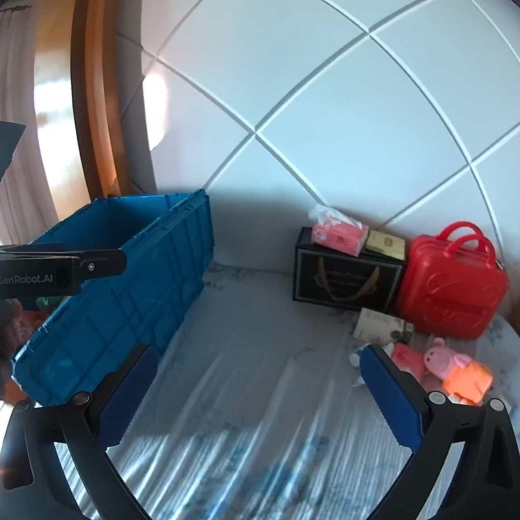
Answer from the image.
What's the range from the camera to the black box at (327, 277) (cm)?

60.4 cm

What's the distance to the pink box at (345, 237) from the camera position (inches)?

20.5 in

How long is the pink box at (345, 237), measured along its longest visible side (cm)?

12.3 cm

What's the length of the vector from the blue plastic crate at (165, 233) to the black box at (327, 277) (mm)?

396 mm

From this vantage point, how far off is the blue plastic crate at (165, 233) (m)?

0.439 m

